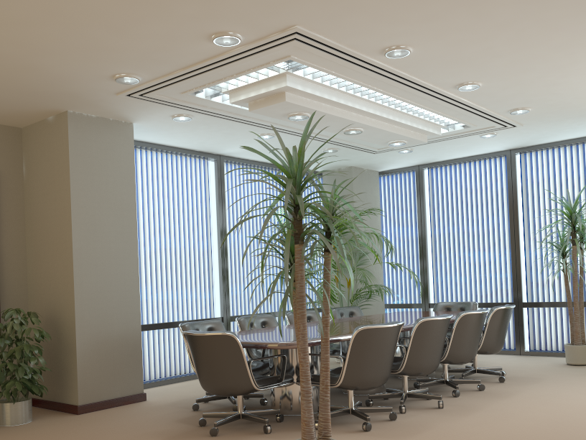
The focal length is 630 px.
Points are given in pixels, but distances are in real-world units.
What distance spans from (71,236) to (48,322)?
3.29 ft

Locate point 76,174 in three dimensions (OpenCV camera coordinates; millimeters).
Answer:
(-2188, -457, 6439)

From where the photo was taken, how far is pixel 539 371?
7671 millimetres

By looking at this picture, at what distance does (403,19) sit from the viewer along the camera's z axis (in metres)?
4.61

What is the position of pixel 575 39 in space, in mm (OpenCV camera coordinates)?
(2234, -1415, 5159)

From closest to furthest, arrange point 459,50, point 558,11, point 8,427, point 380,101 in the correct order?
point 558,11 < point 459,50 < point 8,427 < point 380,101

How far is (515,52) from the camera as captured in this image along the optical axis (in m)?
5.39

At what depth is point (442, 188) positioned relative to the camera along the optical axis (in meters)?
10.4

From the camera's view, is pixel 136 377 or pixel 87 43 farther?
pixel 136 377

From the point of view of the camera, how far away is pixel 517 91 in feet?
21.4

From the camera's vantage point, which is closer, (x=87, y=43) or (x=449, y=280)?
(x=87, y=43)

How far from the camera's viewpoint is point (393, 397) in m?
5.95

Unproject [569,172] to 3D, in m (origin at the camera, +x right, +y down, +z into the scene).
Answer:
(3.90, -0.67, 9.06)

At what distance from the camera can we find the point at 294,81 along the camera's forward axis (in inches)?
226

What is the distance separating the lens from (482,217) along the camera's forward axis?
9.88 meters

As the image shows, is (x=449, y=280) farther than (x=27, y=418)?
Yes

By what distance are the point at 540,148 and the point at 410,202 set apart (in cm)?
228

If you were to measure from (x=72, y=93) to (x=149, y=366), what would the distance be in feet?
11.7

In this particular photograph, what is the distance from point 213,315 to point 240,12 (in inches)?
204

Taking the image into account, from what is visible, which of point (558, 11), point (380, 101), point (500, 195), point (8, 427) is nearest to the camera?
point (558, 11)

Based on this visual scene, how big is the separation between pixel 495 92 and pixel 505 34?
5.26ft

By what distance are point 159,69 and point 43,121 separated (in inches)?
80.4

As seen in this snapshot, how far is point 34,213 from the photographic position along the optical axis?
6808 millimetres
